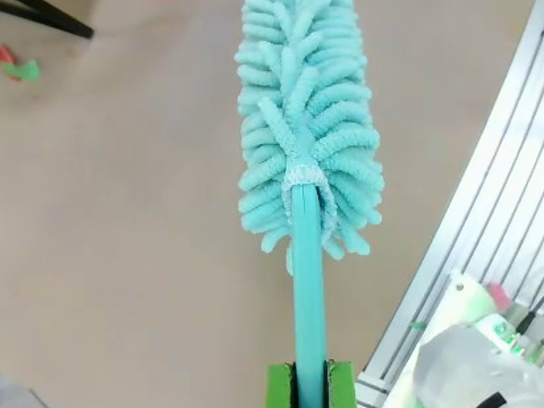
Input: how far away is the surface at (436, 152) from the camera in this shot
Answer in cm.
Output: Depth: 45cm.
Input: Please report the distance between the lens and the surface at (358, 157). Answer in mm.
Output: Estimated at 173mm.
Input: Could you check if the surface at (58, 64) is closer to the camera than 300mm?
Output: No.
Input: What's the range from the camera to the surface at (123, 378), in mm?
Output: Maybe 482mm.
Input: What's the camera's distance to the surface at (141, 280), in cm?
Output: The surface at (141, 280) sits about 47cm away.
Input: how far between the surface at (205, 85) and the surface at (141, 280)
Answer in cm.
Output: roughly 20cm
